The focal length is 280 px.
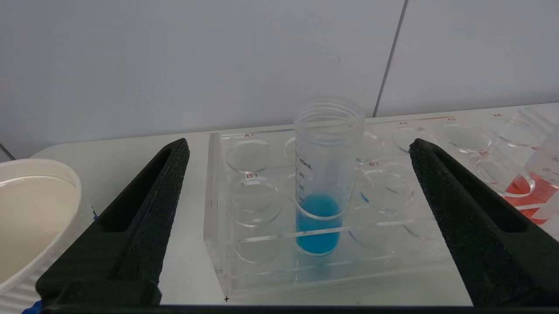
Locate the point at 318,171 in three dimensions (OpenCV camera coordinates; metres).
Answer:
(0.019, 0.007, 0.128)

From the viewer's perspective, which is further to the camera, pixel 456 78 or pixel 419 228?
pixel 456 78

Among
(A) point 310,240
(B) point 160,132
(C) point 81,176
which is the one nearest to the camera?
(A) point 310,240

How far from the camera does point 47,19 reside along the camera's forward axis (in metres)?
0.223

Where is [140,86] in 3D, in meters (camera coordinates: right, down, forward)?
(-0.132, -0.067, 0.273)

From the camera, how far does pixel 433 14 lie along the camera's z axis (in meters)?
0.263

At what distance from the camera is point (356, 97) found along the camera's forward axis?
1.045ft

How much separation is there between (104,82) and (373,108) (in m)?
0.285

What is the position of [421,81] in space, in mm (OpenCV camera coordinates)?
(163, -83, 316)

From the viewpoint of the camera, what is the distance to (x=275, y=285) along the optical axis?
0.658ft

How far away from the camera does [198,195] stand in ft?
0.865

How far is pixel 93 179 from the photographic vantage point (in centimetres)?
26.8

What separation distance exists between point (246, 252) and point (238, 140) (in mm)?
81

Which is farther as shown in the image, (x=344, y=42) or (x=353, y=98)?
(x=353, y=98)

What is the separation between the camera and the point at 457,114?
34.7 centimetres

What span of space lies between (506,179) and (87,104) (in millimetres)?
367

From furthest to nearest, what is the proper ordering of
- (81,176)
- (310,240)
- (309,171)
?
(81,176), (310,240), (309,171)

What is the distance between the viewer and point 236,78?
281 mm

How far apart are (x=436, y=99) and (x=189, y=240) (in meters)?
0.317

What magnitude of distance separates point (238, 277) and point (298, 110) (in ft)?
0.618

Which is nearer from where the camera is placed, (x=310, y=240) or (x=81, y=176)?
(x=310, y=240)

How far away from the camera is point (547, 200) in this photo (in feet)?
0.574

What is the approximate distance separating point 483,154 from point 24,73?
382 mm
